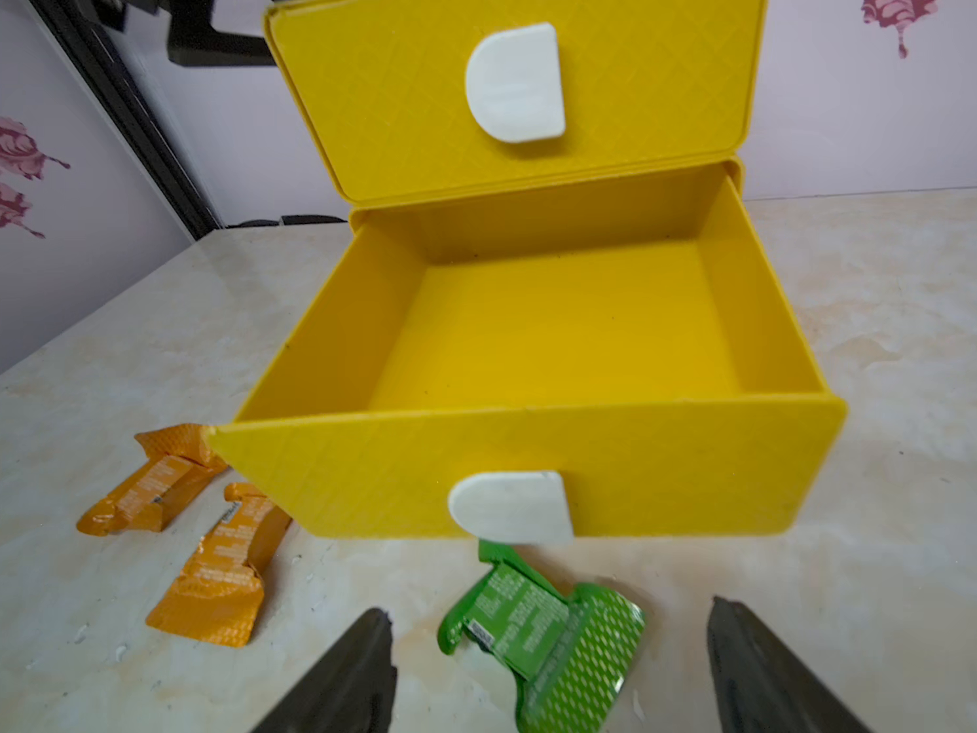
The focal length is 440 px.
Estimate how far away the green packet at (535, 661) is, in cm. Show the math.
True span: about 8.3 cm
Opposite edges: (444, 618), (614, 699)
Apparent span = sqrt((614 - 444)^2 + (699 - 618)^2) = 188 px
Depth = focal length * true span / apparent span = 440 * 8.3 / 188 = 19.4 cm
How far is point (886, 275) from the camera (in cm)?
36.4
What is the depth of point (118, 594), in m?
0.26
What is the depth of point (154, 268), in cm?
66.4
